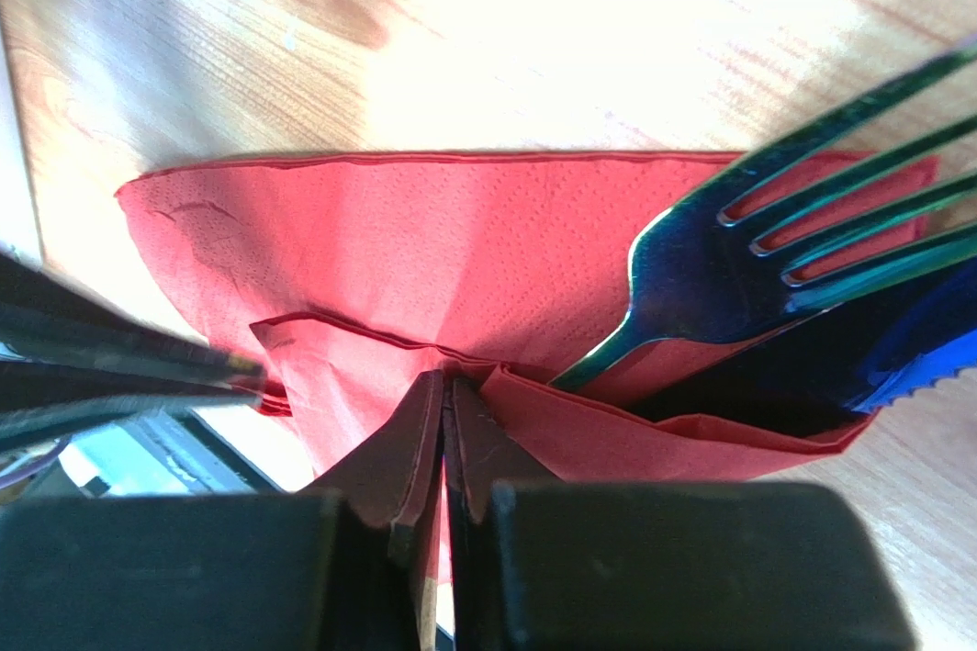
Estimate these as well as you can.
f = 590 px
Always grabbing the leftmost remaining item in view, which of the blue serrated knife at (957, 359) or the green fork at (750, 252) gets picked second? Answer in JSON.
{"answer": "the blue serrated knife"}

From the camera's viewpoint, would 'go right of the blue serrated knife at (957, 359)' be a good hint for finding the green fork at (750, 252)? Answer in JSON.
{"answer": "no"}

